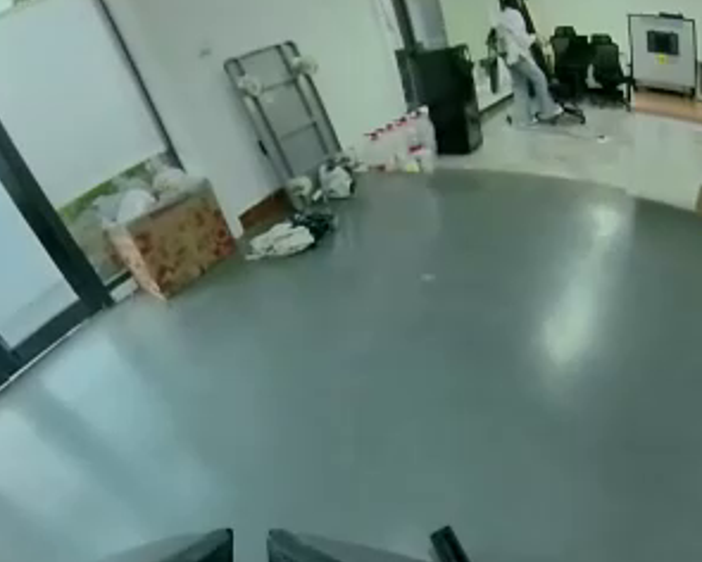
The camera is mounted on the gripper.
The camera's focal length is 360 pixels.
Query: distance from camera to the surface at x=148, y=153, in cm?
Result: 206.7 cm.
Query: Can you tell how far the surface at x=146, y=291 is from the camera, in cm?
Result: 201.3 cm.
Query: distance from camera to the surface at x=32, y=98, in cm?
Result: 145.4 cm.
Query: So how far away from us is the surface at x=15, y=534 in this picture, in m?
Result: 0.674 m.
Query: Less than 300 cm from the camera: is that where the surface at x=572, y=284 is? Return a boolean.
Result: True
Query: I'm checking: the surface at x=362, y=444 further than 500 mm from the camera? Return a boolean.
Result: True
